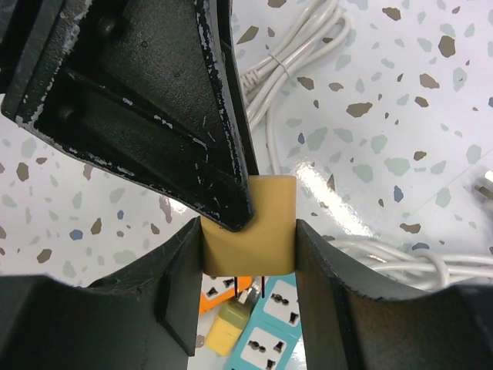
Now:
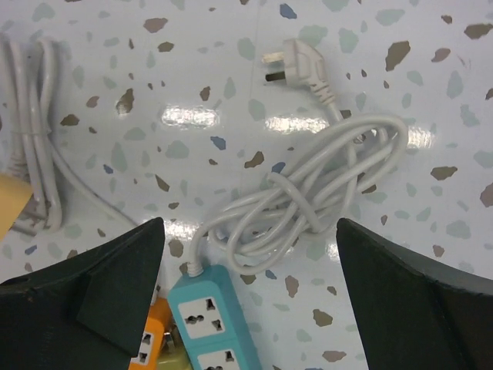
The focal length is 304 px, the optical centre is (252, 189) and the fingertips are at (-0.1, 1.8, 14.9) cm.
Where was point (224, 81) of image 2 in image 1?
[439, 160]
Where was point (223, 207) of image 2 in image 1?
[367, 240]
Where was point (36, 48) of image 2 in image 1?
[335, 17]
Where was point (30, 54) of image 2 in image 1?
[331, 16]
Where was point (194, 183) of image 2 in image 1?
[353, 204]
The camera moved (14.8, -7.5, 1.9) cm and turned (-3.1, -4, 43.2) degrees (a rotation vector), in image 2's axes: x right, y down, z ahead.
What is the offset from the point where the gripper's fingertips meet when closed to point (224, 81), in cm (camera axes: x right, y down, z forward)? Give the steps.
In image 1: (439, 160)
Lens distortion: small
Without the rotation = (439, 160) rotated by (3.1, 4, -43.2) degrees = (389, 8)
Disparity in x = 389 − 224 = 165 px
Pixels from centre = 389 − 252 = 137 px
Depth = (focal length × move right − pixels from centre × move ahead) ÷ disparity = (304 × 14.8 − 137 × 1.9) ÷ 165 = (4499.2 − 260.3) ÷ 165 = 4238.9 ÷ 165 = 25.7 cm
Right of the camera = (x − centre x) × depth ÷ focal length = (224 − 252) × 25.7 ÷ 304 = -2.4 cm
Down from the camera = (y − centre y) × depth ÷ focal length = (81 − 189) × 25.7 ÷ 304 = -9.1 cm
From the fingertips = (right, down, depth) − fingertips = (-2.4, -9.1, 25.7) − (-0.1, 1.8, 14.9) = (-2.3, -10.9, 10.8) cm
Would closing now pinch that exact spot? no
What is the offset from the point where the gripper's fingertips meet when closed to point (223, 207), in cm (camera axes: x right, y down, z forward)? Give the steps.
In image 1: (367, 240)
Lens distortion: small
Without the rotation = (367, 240) rotated by (3.1, 4, -43.2) degrees = (388, 123)
Disparity in x = 388 − 223 = 165 px
Pixels from centre = 388 − 252 = 136 px
Depth = (focal length × move right − pixels from centre × move ahead) ÷ disparity = (304 × 14.8 − 136 × 1.9) ÷ 165 = (4499.2 − 258.4) ÷ 165 = 4240.8 ÷ 165 = 25.7 cm
Right of the camera = (x − centre x) × depth ÷ focal length = (223 − 252) × 25.7 ÷ 304 = -2.5 cm
Down from the camera = (y − centre y) × depth ÷ focal length = (207 − 189) × 25.7 ÷ 304 = 1.5 cm
From the fingertips = (right, down, depth) − fingertips = (-2.5, 1.5, 25.7) − (-0.1, 1.8, 14.9) = (-2.4, -0.3, 10.8) cm
Would closing now pinch that exact spot? no
